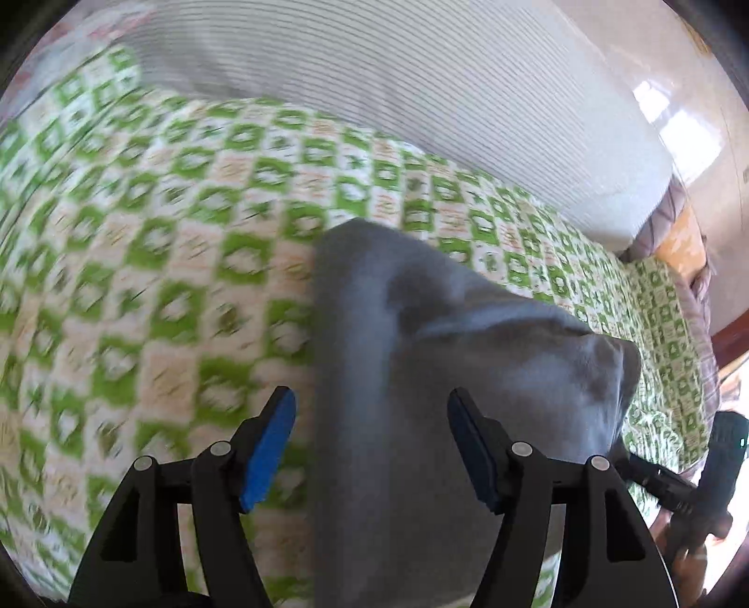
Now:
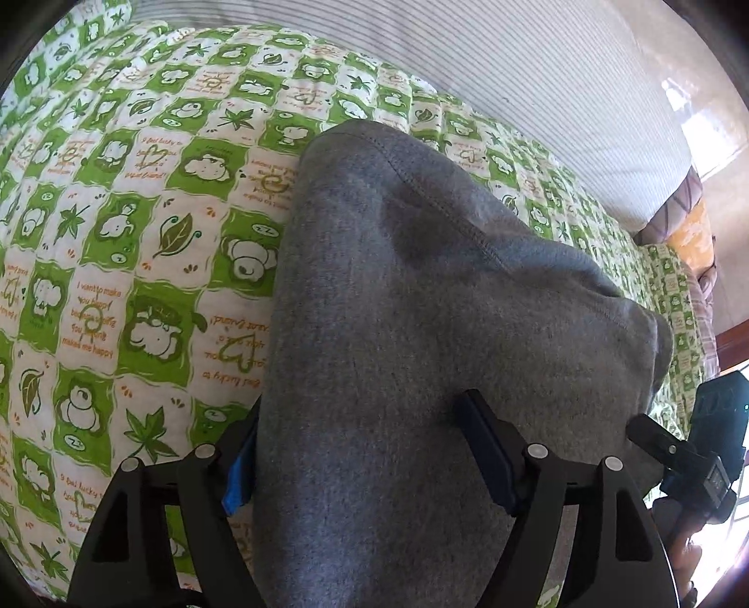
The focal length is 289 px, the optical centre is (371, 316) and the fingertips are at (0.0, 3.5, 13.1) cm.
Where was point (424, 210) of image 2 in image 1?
[415, 294]
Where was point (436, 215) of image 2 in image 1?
[424, 297]
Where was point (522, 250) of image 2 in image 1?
[492, 313]
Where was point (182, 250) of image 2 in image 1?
[235, 332]
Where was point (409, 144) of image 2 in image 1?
[401, 241]
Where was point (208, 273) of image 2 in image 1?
[258, 350]
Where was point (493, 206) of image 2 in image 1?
[470, 280]
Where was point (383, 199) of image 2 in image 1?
[382, 289]
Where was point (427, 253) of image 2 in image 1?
[418, 326]
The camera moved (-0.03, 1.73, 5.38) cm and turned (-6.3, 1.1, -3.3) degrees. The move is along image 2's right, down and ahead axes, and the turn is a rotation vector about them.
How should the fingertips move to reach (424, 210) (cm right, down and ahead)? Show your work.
Match in image 1: (415, 294)
Lens distortion: too large to triangulate
Estimated depth ≈ 12.6 cm
Right of the camera ≈ 2.5 cm
Down from the camera ≈ -4.9 cm
From the fingertips = (right, down, depth) − fingertips = (2.5, -4.9, 12.6) − (0.0, 3.5, 13.1) = (2.5, -8.4, -0.5) cm
If I closed now, would that point be between the fingertips? no
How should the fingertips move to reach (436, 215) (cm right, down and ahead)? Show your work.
Match in image 1: (424, 297)
Lens distortion: too large to triangulate
Estimated depth ≈ 12.6 cm
Right of the camera ≈ 3.0 cm
Down from the camera ≈ -4.6 cm
From the fingertips = (right, down, depth) − fingertips = (3.0, -4.6, 12.6) − (0.0, 3.5, 13.1) = (3.0, -8.1, -0.5) cm
If I closed now, would that point be between the fingertips? no
